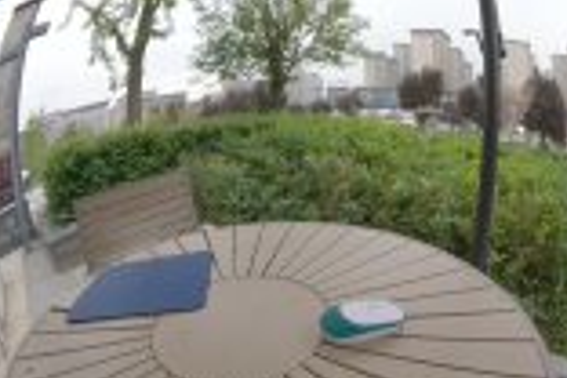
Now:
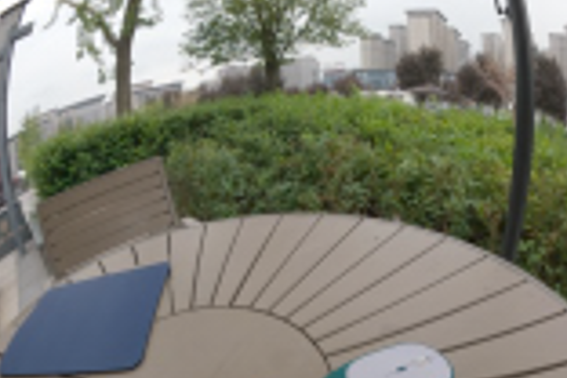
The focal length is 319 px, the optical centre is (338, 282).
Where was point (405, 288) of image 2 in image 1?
[378, 269]
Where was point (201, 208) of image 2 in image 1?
[208, 219]
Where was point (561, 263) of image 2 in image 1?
[538, 275]
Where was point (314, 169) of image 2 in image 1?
[314, 187]
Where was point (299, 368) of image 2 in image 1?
[309, 306]
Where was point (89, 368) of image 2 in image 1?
[160, 309]
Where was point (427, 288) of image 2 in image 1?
[393, 269]
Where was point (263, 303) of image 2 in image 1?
[285, 274]
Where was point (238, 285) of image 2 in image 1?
[266, 263]
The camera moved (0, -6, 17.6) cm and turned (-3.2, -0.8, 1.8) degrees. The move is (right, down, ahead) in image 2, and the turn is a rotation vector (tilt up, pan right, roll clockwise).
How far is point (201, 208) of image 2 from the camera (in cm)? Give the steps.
Same point in image 1: (208, 219)
Lens distortion: too large to triangulate
Depth ~ 230.3 cm
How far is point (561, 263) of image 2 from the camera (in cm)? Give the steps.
Same point in image 1: (538, 275)
Lens distortion: too large to triangulate
Depth ~ 125.1 cm
